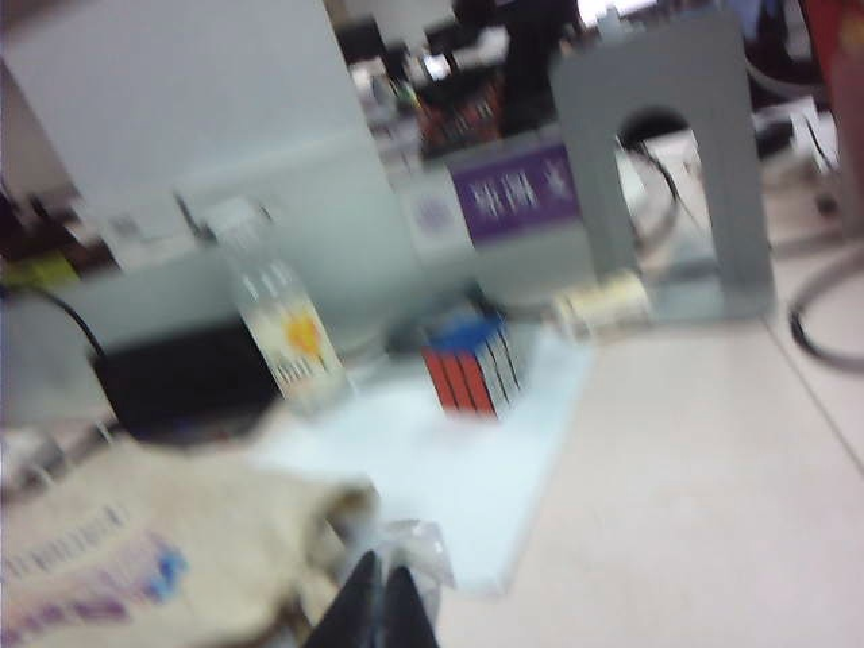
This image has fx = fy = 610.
**Question:** fingertips—the canvas bag @ 123,569 distance in mm?
**Answer:** Around 444 millimeters.

